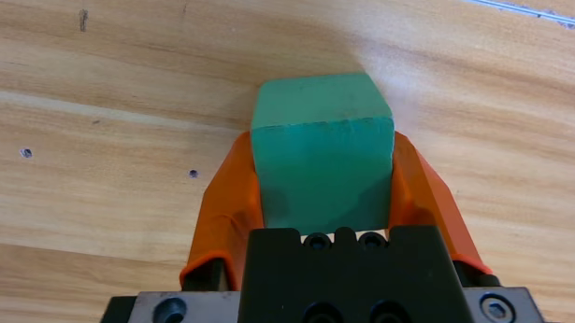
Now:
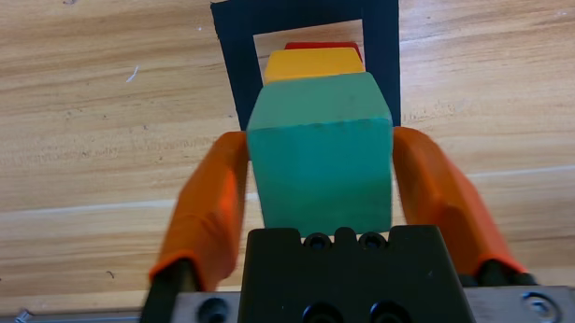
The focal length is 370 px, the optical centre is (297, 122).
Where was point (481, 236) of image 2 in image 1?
on the gripper
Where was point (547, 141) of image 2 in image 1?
out of view
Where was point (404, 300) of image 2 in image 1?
on the gripper
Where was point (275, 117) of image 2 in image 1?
moved
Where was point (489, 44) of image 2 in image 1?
out of view
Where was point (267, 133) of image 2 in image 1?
moved
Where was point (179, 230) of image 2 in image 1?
on the gripper
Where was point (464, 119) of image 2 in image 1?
out of view
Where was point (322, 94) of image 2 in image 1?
moved
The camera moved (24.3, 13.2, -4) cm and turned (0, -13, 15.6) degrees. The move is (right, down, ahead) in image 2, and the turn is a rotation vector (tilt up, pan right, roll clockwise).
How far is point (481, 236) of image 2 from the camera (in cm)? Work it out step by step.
Same point in image 1: it moves with the camera, so can't triangulate
Depth ≈ 9.0 cm
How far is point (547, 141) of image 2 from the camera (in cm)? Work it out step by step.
Same point in image 1: out of view, so can't triangulate
Depth ≈ 22.9 cm
